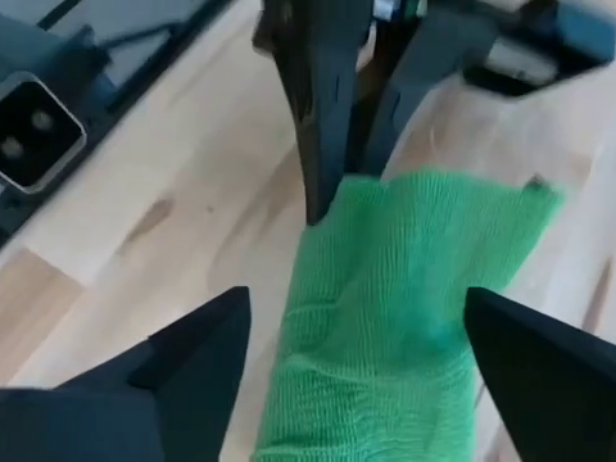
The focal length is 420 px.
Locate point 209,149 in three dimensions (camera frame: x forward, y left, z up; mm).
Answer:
(217, 51, 42)

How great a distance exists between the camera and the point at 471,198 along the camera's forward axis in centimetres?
12.1

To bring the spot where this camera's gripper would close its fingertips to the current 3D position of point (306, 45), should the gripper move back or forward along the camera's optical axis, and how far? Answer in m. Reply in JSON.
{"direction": "forward", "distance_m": 0.023}

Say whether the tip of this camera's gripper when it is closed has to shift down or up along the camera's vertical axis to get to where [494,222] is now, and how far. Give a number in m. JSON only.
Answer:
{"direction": "up", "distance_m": 0.021}

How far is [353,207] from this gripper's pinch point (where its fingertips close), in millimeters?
32

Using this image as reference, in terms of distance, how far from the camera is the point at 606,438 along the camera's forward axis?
60mm

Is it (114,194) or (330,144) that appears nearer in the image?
(330,144)

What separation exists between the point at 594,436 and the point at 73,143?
232mm

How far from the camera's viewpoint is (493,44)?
0.503 feet

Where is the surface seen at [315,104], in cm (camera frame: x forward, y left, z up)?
(13.1, -0.2, 4.0)

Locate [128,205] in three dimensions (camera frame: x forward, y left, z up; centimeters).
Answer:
(20.7, 8.8, 1.2)

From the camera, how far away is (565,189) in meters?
0.183

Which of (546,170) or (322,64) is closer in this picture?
(322,64)

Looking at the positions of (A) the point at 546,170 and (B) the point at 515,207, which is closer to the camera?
(B) the point at 515,207

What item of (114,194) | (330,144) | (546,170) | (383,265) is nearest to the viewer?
(383,265)

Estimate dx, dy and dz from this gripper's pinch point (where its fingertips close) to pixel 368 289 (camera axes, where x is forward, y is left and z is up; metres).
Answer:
(0.005, -0.003, 0.003)

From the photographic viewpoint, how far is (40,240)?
0.204m

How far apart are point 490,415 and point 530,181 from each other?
10.4cm

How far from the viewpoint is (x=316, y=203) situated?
0.138 meters

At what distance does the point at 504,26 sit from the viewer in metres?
0.147

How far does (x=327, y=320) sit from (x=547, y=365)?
57 millimetres

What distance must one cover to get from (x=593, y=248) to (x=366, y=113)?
0.114 metres

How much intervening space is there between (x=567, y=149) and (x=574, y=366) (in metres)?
0.161

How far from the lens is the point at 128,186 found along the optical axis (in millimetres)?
212

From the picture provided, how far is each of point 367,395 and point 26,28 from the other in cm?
23.4

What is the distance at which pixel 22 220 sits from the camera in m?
0.208

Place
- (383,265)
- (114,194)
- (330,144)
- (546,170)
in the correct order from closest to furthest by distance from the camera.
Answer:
(383,265) < (330,144) < (546,170) < (114,194)
